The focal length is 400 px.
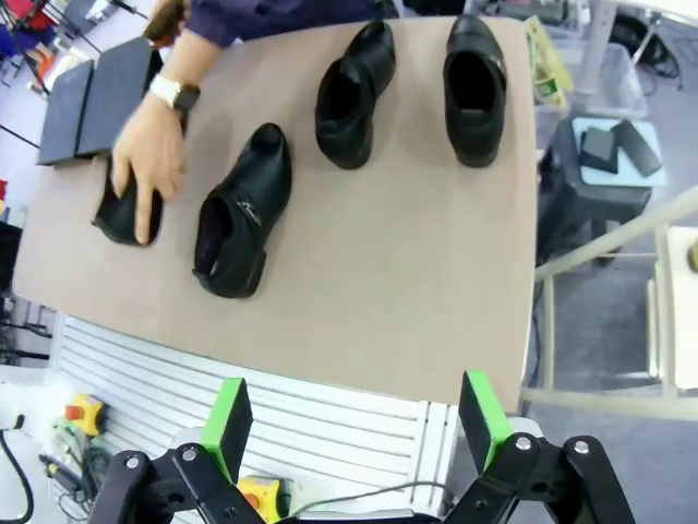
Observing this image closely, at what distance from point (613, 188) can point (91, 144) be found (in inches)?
48.08

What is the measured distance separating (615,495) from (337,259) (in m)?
0.474

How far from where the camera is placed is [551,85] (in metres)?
1.148

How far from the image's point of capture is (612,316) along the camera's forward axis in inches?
45.09

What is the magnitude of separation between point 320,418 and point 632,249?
4.045 feet

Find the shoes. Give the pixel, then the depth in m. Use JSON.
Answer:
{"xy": [242, 210], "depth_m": 0.501}

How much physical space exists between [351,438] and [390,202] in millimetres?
373

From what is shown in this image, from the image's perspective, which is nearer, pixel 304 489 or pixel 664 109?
pixel 304 489

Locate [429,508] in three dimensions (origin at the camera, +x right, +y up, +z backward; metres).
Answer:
(0.126, -0.372, -0.536)

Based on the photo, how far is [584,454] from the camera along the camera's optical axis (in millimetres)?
83

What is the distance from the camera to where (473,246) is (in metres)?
0.479

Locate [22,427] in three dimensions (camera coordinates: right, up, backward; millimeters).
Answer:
(-776, -374, -656)

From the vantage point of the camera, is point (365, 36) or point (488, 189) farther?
point (365, 36)

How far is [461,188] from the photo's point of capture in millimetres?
499

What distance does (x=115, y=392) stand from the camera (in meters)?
0.781

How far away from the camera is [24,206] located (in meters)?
2.353

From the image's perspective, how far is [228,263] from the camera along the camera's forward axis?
49.1 cm

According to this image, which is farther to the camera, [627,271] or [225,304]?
[627,271]
